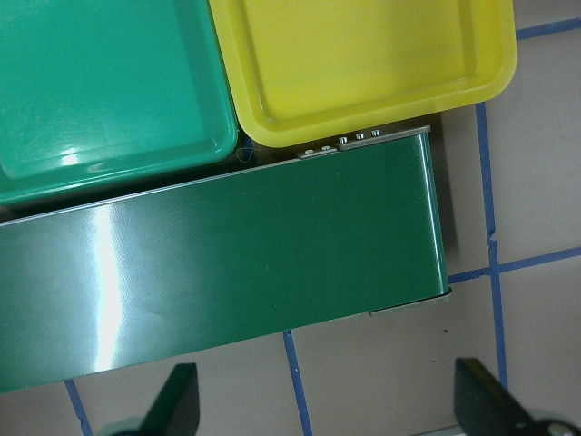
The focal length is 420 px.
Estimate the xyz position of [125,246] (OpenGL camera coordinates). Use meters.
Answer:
(-0.141, -0.024, -0.358)

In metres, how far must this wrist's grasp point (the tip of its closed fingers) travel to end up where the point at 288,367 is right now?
0.332

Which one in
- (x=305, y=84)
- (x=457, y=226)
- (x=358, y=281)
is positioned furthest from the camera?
(x=457, y=226)

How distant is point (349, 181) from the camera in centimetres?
35.9

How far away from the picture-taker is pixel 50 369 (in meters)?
0.374

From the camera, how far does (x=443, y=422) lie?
0.507 m

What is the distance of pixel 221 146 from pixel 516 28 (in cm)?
30.8

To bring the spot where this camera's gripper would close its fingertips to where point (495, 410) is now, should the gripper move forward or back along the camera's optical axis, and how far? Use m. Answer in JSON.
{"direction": "back", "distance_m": 0.045}

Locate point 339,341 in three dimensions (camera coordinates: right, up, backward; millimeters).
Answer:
(53, -137, -471)

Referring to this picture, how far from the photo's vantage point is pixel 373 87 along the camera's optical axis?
41.1 cm

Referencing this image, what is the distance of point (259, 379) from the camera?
47.4 centimetres

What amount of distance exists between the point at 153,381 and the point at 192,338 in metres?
0.129

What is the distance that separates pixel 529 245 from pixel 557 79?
0.573ft

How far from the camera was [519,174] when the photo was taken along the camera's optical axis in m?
0.443

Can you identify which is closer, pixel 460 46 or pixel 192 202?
pixel 192 202

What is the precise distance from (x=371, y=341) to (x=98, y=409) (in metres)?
0.314

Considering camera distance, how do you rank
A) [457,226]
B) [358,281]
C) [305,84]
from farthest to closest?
1. [457,226]
2. [305,84]
3. [358,281]

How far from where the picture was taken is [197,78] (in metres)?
0.396

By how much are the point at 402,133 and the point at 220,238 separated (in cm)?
17.8

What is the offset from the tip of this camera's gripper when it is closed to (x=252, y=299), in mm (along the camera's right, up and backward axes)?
(-47, -14, -215)

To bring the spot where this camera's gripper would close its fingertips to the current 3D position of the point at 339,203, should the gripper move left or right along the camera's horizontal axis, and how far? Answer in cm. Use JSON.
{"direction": "right", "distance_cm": 2.9}

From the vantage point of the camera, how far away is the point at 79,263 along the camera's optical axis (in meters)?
0.358

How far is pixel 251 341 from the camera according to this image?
1.517ft

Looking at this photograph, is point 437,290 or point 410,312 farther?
point 410,312

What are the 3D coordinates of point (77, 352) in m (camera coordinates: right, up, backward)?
(-0.190, -0.119, -0.373)

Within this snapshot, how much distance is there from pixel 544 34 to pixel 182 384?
18.13 inches

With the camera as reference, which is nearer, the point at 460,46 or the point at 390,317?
the point at 460,46
